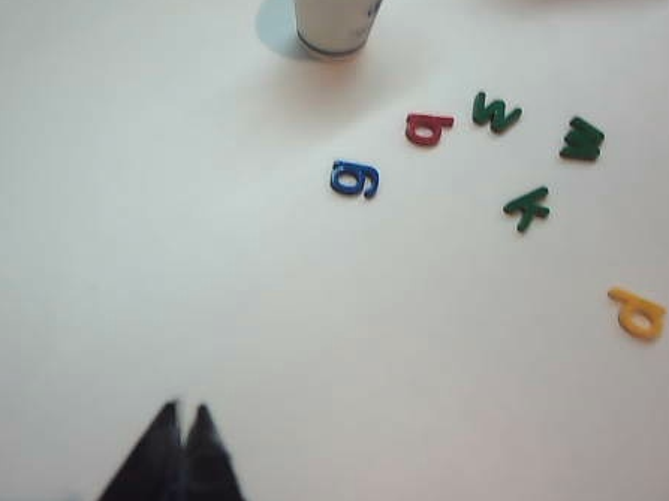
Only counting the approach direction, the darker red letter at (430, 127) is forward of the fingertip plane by 0.363m.
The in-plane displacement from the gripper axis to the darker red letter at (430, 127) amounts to 0.132m right and 0.131m down.
